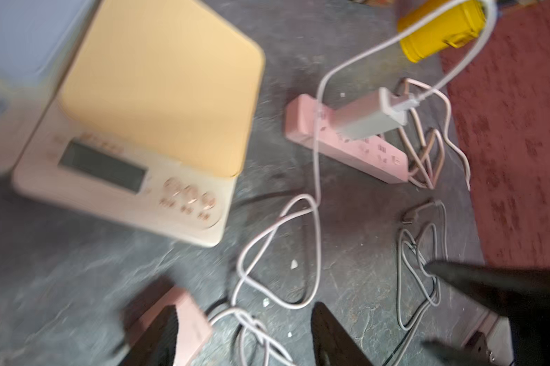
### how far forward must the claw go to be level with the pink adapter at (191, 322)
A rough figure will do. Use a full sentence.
The pink adapter at (191, 322) lies ahead of the gripper tips, along the gripper axis, by 41 millimeters.

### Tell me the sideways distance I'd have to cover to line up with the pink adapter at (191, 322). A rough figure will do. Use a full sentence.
Laterally, the pink adapter at (191, 322) lies away from the gripper tips by 36 millimeters to the left.

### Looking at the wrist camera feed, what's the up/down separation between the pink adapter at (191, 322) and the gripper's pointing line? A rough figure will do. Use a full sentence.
For the arm to point straight at the pink adapter at (191, 322), its up/down shift in the gripper's own frame is 65 millimeters down.

